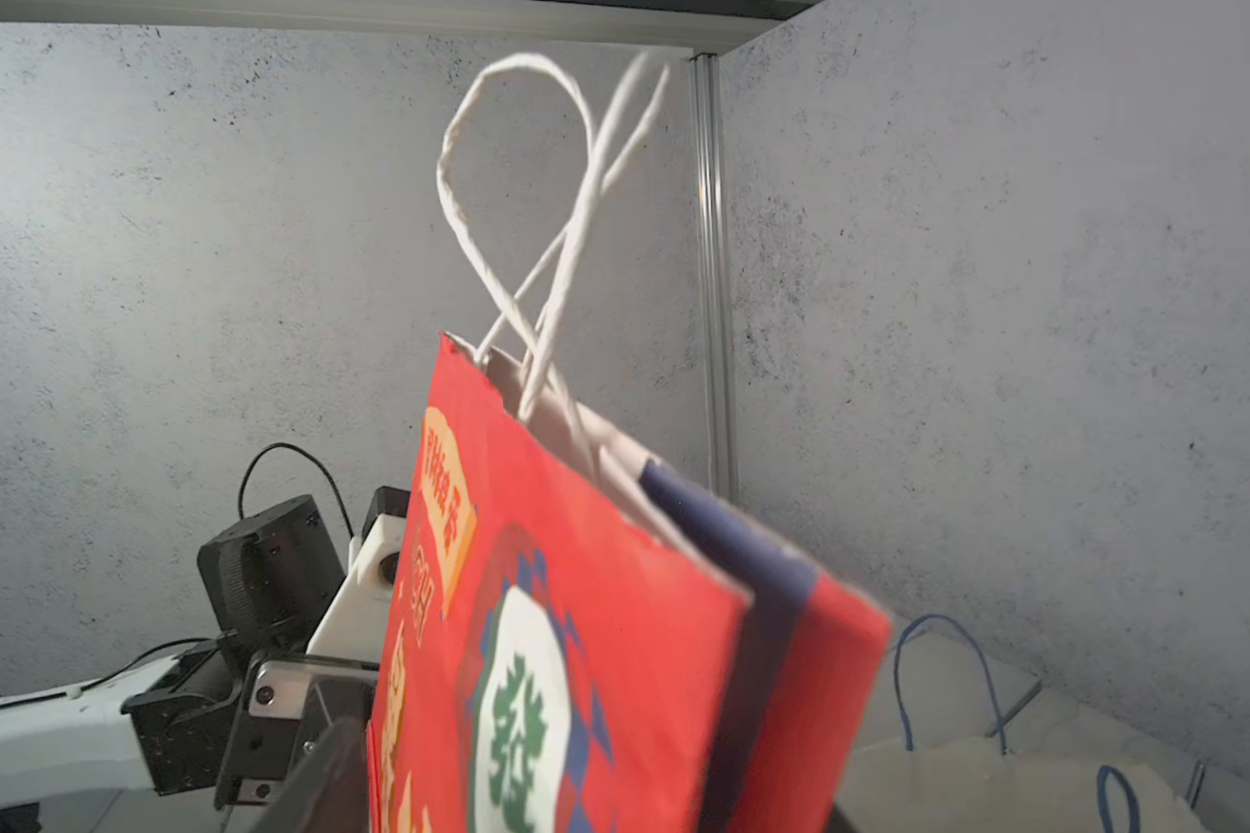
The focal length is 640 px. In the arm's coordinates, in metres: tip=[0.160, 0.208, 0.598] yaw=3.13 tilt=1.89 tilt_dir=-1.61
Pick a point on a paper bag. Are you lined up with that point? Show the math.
Paper bag: pixel (590, 648)
Spot straight below the gripper: (556, 730)
Gap right in the picture ≈ 0.005 m
Gap up in the picture ≈ -0.024 m (measured parallel to the ground, though from here the point appears above the landing spot)
Picture right, in the arm's axes = (cos(yaw), sin(yaw)) = (cos(3.13), sin(3.13)) = (-1.000, 0.012)
Picture up, in the arm's axes = (-sin(yaw), cos(yaw)) = (-0.012, -1.000)
Move = gap right · picture right + gap up · picture up = 0.005 · (-1.000, 0.012) + (-0.024) · (-0.012, -1.000) = (-0.005, 0.024) m
Target = tip + move = (0.160, 0.208) + (-0.005, 0.024) = (0.155, 0.232) m
Distance to move = √((-0.005)² + 0.024²) = 0.025 m
Lined up (within 0.02 m)? 0.025 ≥ 0.02, so no
